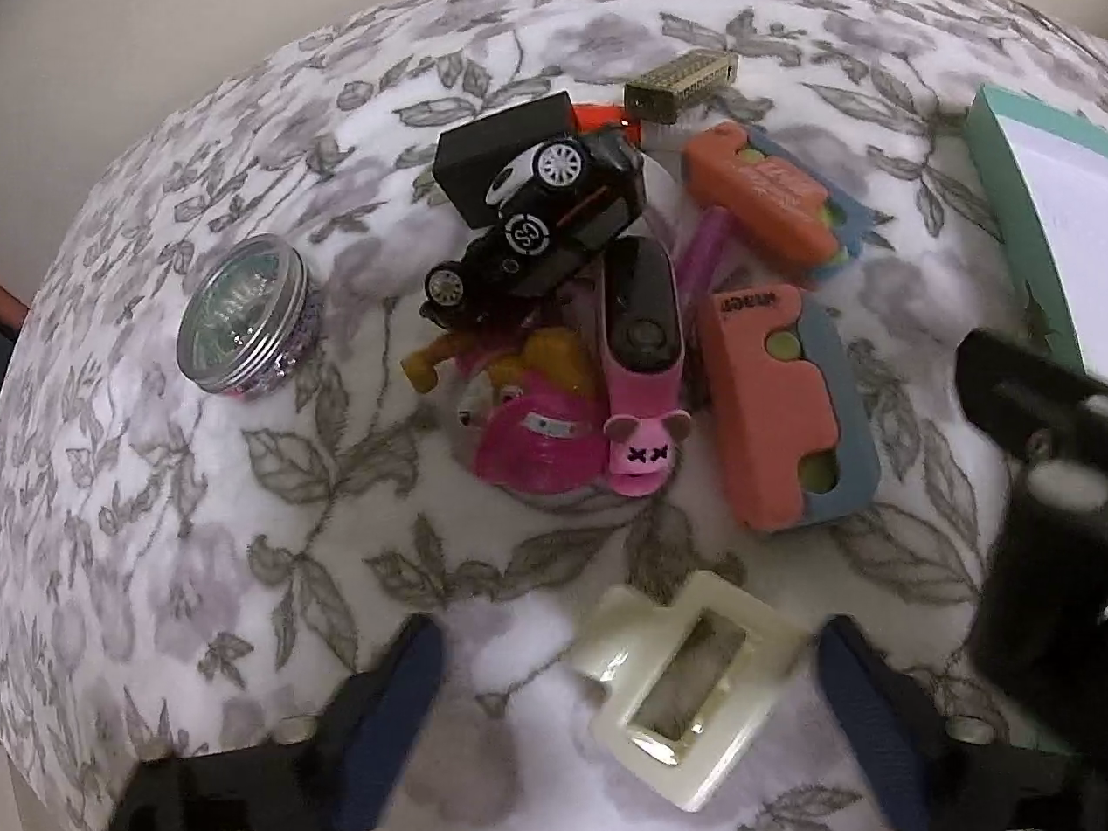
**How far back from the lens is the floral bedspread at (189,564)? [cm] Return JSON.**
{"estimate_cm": 17.3}

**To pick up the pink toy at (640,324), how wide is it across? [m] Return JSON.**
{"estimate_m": 0.018}

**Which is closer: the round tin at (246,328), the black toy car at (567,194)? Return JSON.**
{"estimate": "black toy car"}

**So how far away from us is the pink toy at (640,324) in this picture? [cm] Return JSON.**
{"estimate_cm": 11.7}

